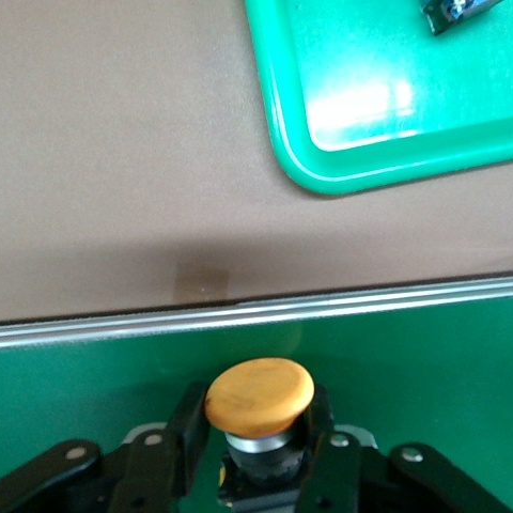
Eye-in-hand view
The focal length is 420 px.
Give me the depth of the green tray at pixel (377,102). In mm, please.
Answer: Roughly 217 mm from the viewpoint.
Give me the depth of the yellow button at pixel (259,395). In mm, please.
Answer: Roughly 139 mm from the viewpoint.
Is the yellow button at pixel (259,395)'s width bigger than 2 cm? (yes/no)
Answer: yes
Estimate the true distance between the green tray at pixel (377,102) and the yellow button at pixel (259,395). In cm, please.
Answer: I'd say 16.1 cm.
